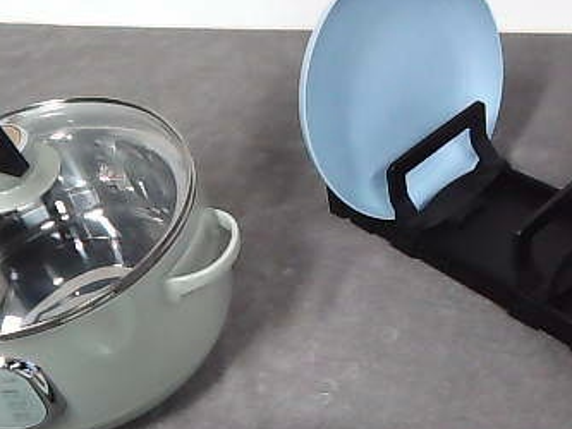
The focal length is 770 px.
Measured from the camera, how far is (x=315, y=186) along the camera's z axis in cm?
72.9

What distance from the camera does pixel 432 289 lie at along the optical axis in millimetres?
614

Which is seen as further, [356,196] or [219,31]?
[219,31]

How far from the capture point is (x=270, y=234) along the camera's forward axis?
690 millimetres

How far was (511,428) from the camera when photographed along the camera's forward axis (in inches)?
20.29

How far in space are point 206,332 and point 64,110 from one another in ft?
0.675

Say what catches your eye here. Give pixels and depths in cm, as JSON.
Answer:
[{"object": "sage-green steamer", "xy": [52, 275], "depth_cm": 62.9}, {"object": "black dish rack", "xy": [553, 261], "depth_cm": 59.1}]

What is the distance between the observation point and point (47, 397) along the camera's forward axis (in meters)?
0.482

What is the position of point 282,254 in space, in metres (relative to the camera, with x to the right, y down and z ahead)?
(-0.003, 0.035, 0.667)

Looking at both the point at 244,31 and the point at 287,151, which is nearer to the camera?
the point at 287,151

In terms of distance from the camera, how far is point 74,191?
622 millimetres

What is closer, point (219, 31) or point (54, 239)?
point (54, 239)

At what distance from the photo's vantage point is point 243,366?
23.00 inches

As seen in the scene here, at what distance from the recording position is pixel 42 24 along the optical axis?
1.083 meters

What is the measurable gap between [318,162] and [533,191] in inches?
7.25

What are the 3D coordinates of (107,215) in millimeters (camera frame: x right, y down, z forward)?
(-147, 0, 632)

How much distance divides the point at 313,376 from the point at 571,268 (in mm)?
197

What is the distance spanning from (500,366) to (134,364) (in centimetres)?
25.3
